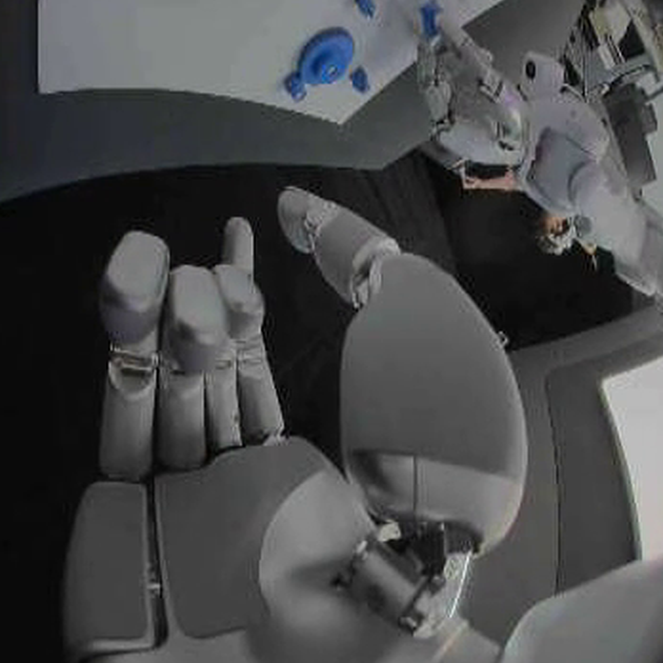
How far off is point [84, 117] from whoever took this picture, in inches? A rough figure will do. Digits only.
4
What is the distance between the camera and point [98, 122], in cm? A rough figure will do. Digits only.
12
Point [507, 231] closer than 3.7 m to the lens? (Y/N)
Y.
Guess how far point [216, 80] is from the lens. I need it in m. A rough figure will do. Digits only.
0.17
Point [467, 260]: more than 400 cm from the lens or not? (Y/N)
N.
